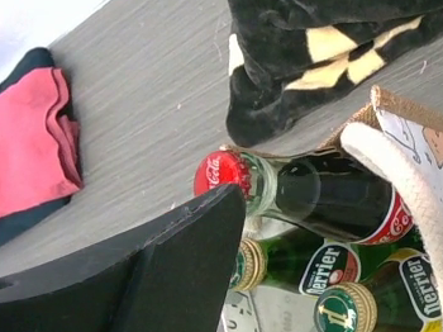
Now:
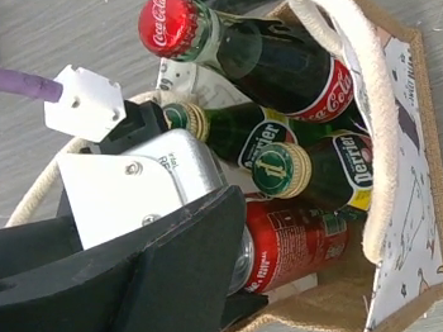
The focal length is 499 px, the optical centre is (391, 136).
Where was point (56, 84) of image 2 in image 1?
moved
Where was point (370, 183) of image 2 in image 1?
[440, 314]
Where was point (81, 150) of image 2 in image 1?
out of view
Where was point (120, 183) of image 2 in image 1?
out of view
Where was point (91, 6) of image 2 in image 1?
[165, 114]
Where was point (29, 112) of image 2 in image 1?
[111, 216]
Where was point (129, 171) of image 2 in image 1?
out of view
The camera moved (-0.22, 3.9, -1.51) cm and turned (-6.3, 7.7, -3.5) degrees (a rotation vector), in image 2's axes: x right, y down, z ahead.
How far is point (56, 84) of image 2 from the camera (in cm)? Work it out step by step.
Same point in image 1: it moved, so can't triangulate
Depth by eye ≈ 15.7 cm
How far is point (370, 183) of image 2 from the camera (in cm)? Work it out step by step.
Same point in image 1: (440, 314)
Lens distortion: small
With the camera's turn undone = (440, 314) rotated by (6.3, -7.7, 3.5) degrees = (363, 254)
Shift in y = 254 - 183 = 71 px
Pixels from centre = 254 - 136 = 118 px
Depth = (focal length * move down - pixels from centre * move ahead) / shift = (499 * 3.9 - 118 * (-1.51)) / 71 = (1946.1 - (-178.18)) / 71 = 2124.28 / 71 = 29.9 cm
